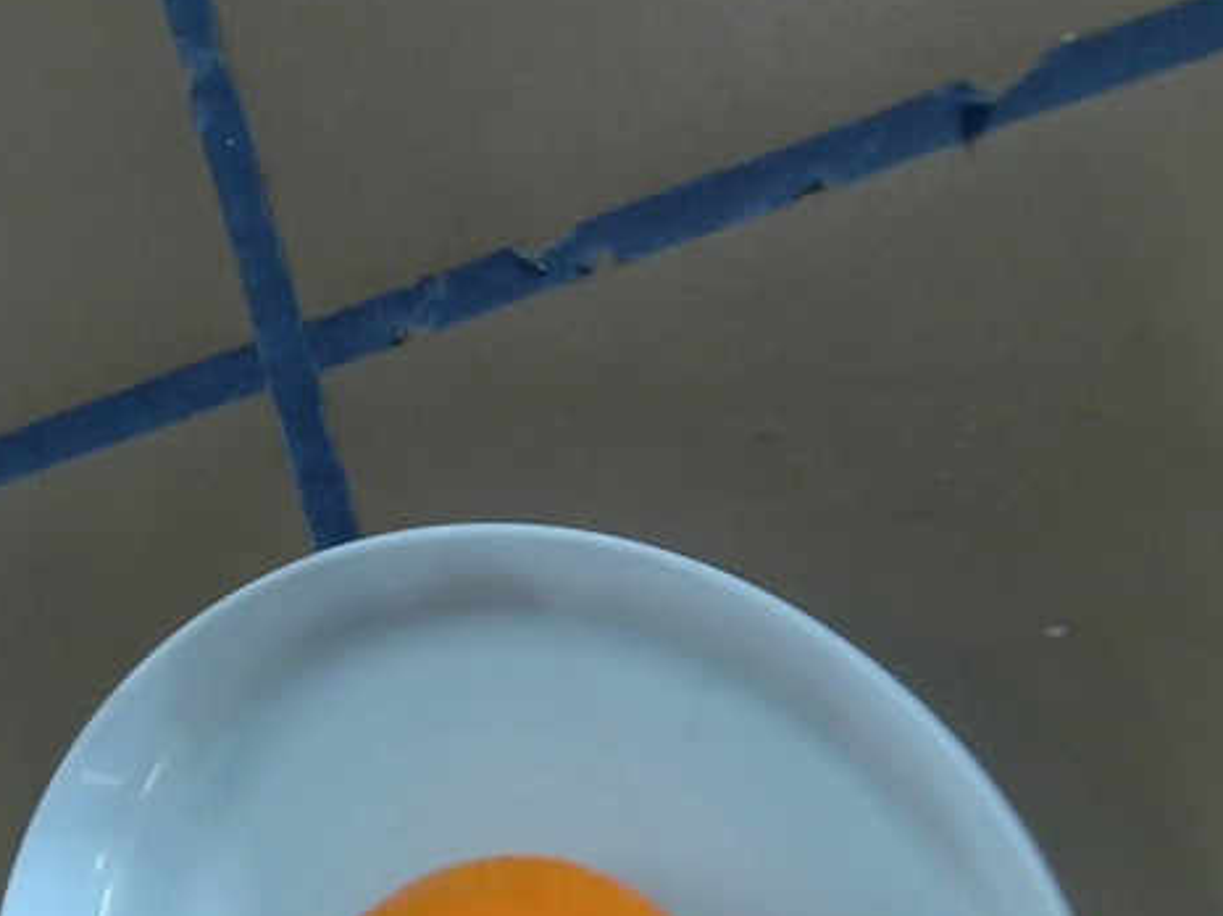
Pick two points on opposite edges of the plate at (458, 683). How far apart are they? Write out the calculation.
True size ~ 16.7 cm
Opposite edges: (27, 833), (1024, 833)
Size in the image = 1024 - 27 = 997 px
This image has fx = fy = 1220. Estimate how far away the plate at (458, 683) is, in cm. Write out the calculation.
Depth = focal length * true size / size in the image = 1220 * 16.7 / 997 = 20.4 cm
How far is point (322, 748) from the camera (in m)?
0.223
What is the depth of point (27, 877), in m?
0.223
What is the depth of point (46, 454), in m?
0.247
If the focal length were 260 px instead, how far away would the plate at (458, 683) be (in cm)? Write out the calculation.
Depth = focal length * true size / size in the image = 260 * 16.7 / 997 = 4.4 cm
